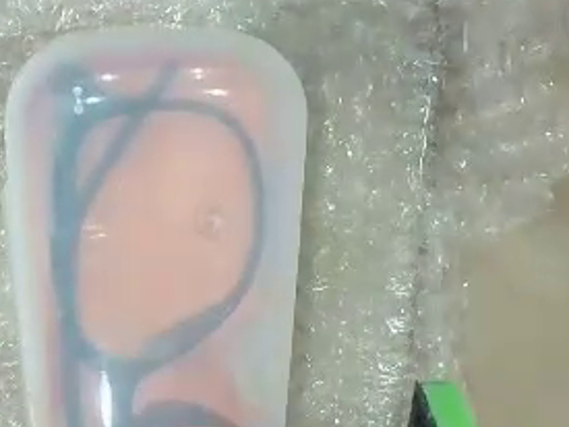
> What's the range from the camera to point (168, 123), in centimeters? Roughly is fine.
15 cm.
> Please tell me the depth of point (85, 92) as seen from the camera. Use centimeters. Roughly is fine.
14 cm.
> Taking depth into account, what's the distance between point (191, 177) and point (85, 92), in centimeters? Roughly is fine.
3 cm.
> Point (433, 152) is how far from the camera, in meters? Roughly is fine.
0.19 m.
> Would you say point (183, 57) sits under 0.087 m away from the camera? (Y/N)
N.
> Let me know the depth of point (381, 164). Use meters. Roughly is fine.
0.19 m.
